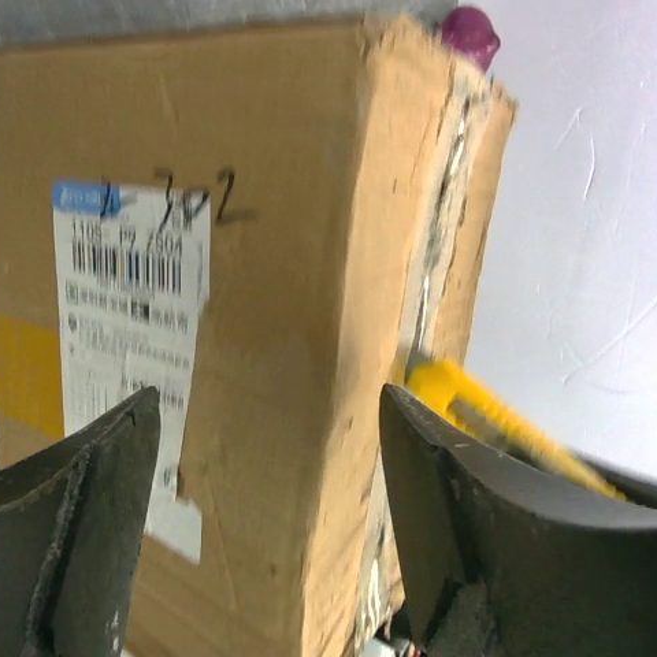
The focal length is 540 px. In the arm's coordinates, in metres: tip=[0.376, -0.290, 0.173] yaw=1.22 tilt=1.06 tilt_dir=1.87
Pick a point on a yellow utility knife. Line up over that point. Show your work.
Yellow utility knife: pixel (438, 383)
Where the gripper would land: (71, 340)
Gap right in the image: about 0.080 m
Gap up in the image: about -0.018 m
Image right, in the arm's axes = (cos(yaw), sin(yaw)) = (cos(1.22), sin(1.22)) = (0.344, 0.939)
Image up, in the arm's axes = (-sin(yaw), cos(yaw)) = (-0.939, 0.344)
Move = gap right * image right + gap up * image up = 0.080 * (0.344, 0.939) + (-0.018) * (-0.939, 0.344) = (0.044, 0.069) m
Target = tip + move = (0.376, -0.290) + (0.044, 0.069) = (0.420, -0.221) m
Length of the move = sqrt(0.044^2 + 0.069^2) = 0.082 m
Already lined up (within 0.02 m)? 0.082 >= 0.02, so no
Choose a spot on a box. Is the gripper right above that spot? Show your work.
Box: pixel (214, 208)
Where the gripper would land: (71, 340)
Gap right in the image: about 0.005 m
Gap up in the image: about 0.051 m
Image right, in the arm's axes = (cos(yaw), sin(yaw)) = (cos(1.22), sin(1.22)) = (0.344, 0.939)
Image up, in the arm's axes = (-sin(yaw), cos(yaw)) = (-0.939, 0.344)
Move = gap right * image right + gap up * image up = 0.005 * (0.344, 0.939) + 0.051 * (-0.939, 0.344) = (-0.046, 0.022) m
Target = tip + move = (0.376, -0.290) + (-0.046, 0.022) = (0.330, -0.268) m
Length of the move = sqrt((-0.046)^2 + 0.022^2) = 0.051 m
Lined up (within 0.02 m)? 0.051 >= 0.02, so no
